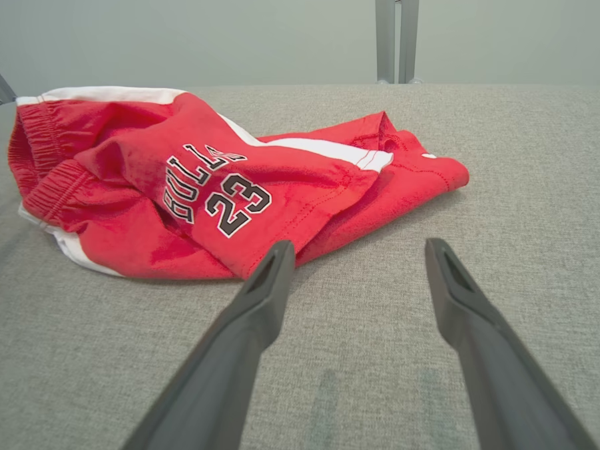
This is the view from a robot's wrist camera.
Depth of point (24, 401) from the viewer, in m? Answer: It's 0.189 m away.
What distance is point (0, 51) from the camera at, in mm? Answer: Looks like 872 mm.
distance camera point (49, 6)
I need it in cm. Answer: About 75.6 cm from the camera.
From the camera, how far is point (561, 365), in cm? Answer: Approximately 14.0 cm.
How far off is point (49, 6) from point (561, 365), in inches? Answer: Best guess: 41.6 in.
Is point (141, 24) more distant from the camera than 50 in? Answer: No
